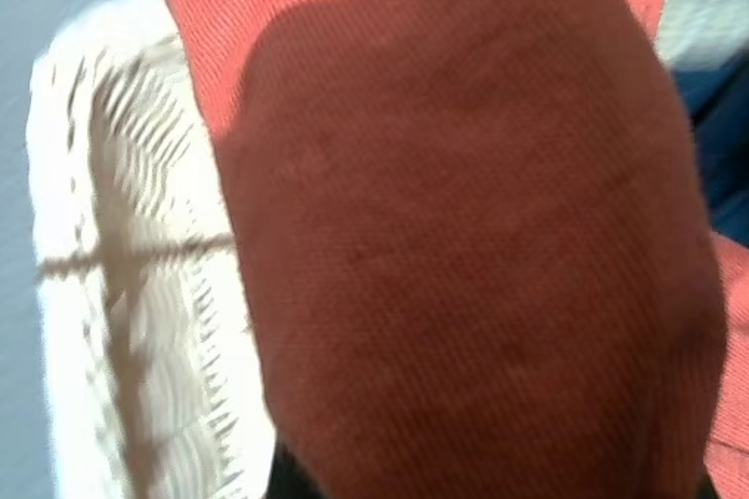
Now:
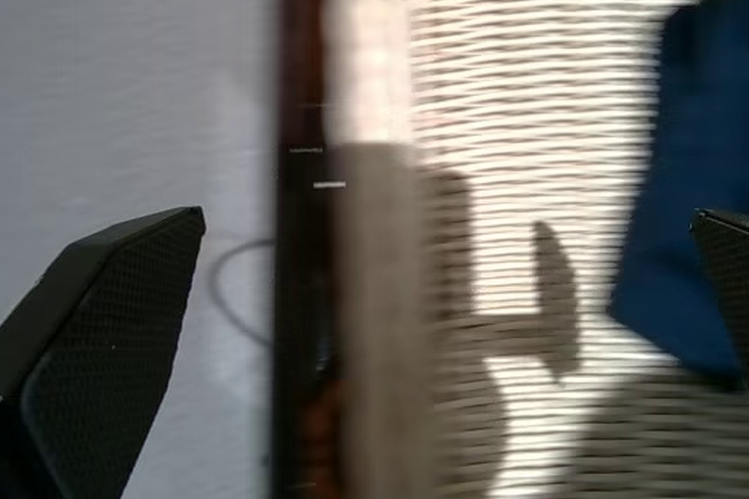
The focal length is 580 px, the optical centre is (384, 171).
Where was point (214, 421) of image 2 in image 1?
out of view
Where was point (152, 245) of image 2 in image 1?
on the gripper
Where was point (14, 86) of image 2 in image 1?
out of view
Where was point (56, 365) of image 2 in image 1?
on the gripper
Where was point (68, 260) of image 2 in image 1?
on the gripper
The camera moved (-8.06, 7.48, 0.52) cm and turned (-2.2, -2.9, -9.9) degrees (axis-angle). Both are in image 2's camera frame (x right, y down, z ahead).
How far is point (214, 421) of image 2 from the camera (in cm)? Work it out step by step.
Match in image 1: out of view, so can't triangulate
Estimated depth ≈ 52.6 cm
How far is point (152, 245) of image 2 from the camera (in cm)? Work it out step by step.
Match in image 1: it moves with the camera, so can't triangulate
Estimated depth ≈ 9.1 cm
